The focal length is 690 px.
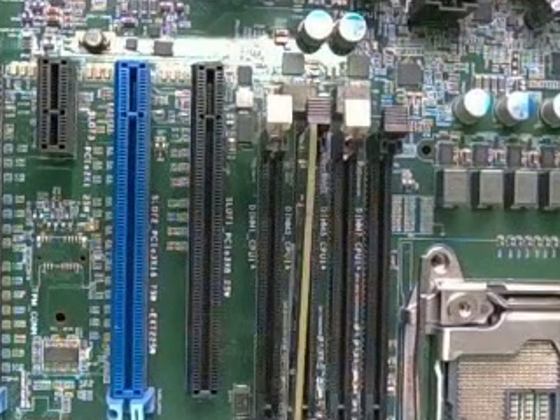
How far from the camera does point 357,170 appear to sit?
198mm

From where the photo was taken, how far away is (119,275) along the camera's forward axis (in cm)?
18.2

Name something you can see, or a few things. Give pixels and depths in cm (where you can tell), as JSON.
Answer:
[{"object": "ram", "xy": [298, 378]}, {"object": "empty processor socket", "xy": [531, 406], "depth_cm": 20.2}]

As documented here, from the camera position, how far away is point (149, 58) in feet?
0.635

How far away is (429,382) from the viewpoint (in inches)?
7.87

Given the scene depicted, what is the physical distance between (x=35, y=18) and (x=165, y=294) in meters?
0.085

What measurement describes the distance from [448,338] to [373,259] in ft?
0.101

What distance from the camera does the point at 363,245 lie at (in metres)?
0.198

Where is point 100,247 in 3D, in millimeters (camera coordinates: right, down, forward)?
(-50, 11, 191)

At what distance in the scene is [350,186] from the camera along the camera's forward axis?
196 mm

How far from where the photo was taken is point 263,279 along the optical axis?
19.4cm

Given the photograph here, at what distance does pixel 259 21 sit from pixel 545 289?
11.3cm

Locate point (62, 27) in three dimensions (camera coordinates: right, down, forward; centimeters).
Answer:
(-6.1, -5.1, 19.1)

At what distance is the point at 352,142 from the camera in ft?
0.620

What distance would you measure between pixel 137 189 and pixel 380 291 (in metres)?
0.073
